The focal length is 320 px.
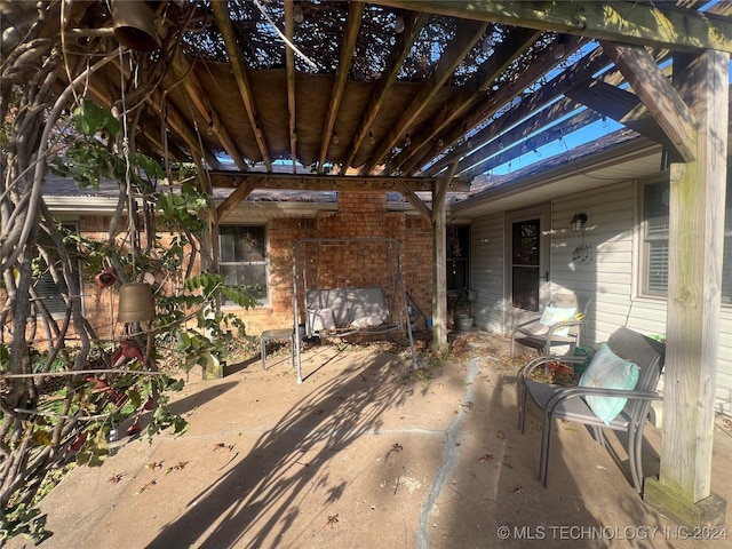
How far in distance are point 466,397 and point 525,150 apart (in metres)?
2.92

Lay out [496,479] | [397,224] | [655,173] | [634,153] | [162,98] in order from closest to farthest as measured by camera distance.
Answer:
1. [162,98]
2. [496,479]
3. [634,153]
4. [655,173]
5. [397,224]

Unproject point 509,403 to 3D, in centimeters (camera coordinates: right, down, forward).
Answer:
(156, 140, 347)

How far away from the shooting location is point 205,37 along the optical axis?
2.03m

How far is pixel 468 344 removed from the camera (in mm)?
5688

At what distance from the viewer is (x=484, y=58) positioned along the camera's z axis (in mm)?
2385

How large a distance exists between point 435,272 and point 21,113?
182 inches

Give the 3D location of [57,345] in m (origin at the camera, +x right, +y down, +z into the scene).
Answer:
(-1.09, 0.25, 1.12)

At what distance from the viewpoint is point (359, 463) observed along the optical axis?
2512 mm

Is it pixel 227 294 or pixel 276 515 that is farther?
pixel 276 515

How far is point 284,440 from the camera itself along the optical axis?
2.87m

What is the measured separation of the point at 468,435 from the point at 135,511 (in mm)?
2571

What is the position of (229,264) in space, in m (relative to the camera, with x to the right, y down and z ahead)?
(-2.52, -0.18, 5.86)

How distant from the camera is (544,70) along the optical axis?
2.13 m

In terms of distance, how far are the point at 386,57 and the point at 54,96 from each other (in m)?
1.94

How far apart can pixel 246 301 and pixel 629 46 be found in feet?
7.95

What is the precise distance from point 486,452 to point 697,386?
1.48 metres

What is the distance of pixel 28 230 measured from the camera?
0.97 m

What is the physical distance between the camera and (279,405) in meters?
3.54

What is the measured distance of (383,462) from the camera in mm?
2514

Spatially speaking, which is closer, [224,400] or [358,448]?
[358,448]

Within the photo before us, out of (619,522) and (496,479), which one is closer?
(619,522)

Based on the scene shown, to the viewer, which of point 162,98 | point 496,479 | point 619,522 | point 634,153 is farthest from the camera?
point 634,153
